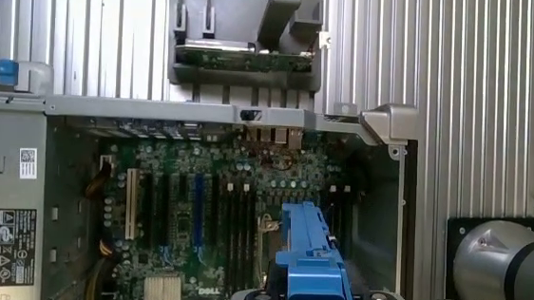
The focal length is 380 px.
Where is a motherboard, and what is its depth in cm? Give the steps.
Location: (191, 216)
Edge pixels: (109, 233), (351, 200)
Size in pixels = √((351 - 109)² + (233 - 200)²) = 244 px
Actual size ≈ 31.6 cm
Depth = focal length · actual size / size in pixels = 380 · 31.6 / 244 = 49.2 cm
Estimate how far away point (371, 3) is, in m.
0.548
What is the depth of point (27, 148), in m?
0.310
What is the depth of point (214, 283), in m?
0.489
